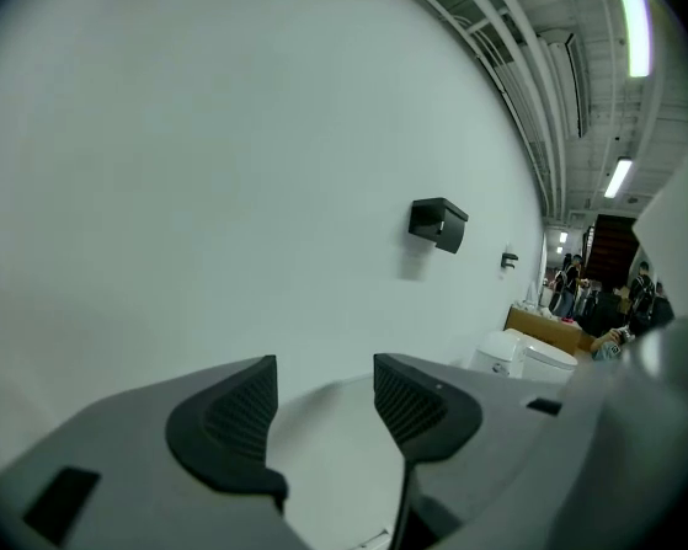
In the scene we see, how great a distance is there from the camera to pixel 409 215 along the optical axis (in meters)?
0.54

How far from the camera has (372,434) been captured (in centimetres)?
71.5

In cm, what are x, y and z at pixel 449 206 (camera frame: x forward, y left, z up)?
(46.6, -29.7, 18.8)

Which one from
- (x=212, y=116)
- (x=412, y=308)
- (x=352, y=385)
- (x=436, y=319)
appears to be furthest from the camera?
(x=436, y=319)

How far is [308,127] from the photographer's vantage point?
0.33 meters

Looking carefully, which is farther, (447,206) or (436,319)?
(436,319)

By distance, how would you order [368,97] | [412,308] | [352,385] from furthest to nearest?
[412,308] → [352,385] → [368,97]

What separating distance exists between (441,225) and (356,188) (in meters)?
0.25

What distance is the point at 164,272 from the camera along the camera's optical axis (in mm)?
255

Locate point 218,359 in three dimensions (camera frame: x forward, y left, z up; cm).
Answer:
(33.6, 27.1, -19.1)

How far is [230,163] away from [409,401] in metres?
0.41

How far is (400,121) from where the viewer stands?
0.45m

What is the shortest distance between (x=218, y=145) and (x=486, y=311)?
1.59 metres

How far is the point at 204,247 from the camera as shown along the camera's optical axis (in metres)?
0.29

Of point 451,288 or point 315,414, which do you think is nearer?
point 315,414

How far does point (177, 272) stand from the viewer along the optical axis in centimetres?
26.8

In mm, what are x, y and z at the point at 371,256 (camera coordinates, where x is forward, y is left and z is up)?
(489, -72, 49)

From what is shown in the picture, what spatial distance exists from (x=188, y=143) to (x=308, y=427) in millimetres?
818

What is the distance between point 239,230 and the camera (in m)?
0.32

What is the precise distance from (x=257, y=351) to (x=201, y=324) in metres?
0.14

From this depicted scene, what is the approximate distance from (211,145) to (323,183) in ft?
0.79

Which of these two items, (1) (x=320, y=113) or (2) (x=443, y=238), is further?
(2) (x=443, y=238)

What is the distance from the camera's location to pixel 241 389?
59mm
